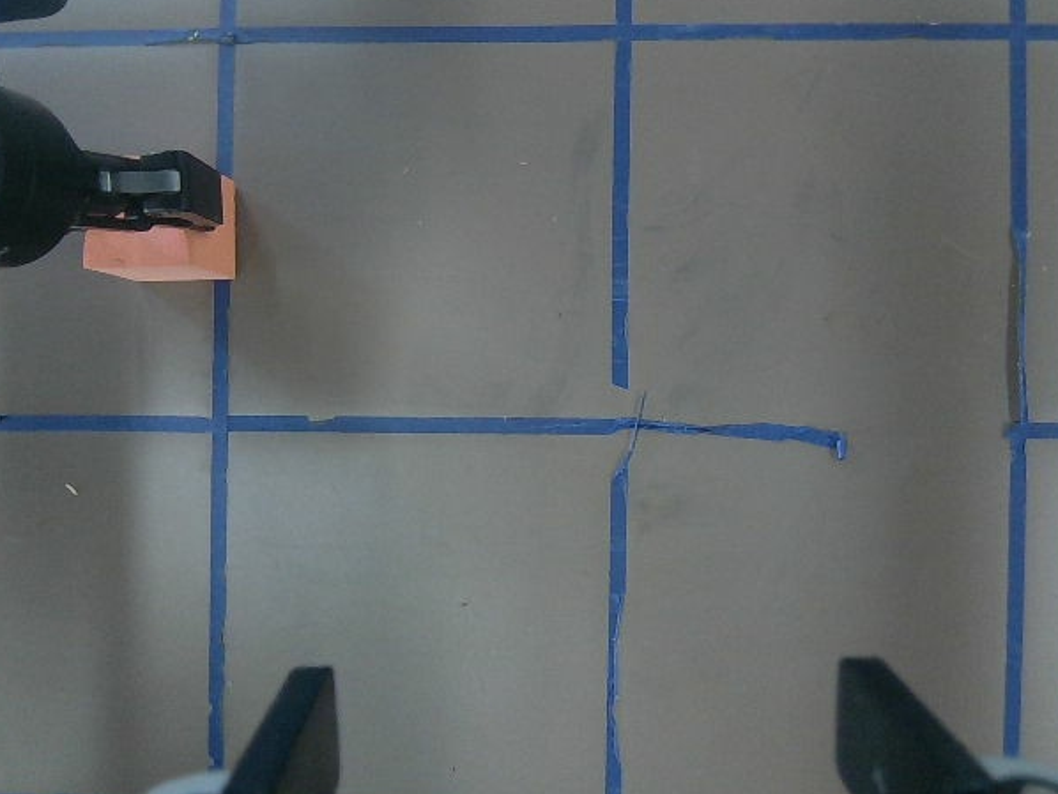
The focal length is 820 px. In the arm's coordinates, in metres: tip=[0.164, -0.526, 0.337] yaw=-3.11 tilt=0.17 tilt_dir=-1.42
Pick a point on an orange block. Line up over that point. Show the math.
Orange block: pixel (160, 251)
Going straight down, the gripper lands at: (558, 520)
Gap right in the picture ≈ -0.208 m
Gap up in the picture ≈ 0.152 m
Picture right, in the arm's axes = (cos(yaw), sin(yaw)) = (cos(-3.11), sin(-3.11)) = (-1.000, -0.032)
Picture up, in the arm's axes = (-sin(yaw), cos(yaw)) = (0.032, -1.000)
Move = gap right * picture right + gap up * picture up = -0.208 * (-1.000, -0.032) + 0.152 * (0.032, -1.000) = (0.213, -0.145) m
New position = tip + move = (0.164, -0.526) + (0.213, -0.145) = (0.377, -0.671) m
Length of the move = sqrt(0.213^2 + (-0.145)^2) = 0.258 m
Already lined up (within 0.02 m)? 0.258 >= 0.02, so no
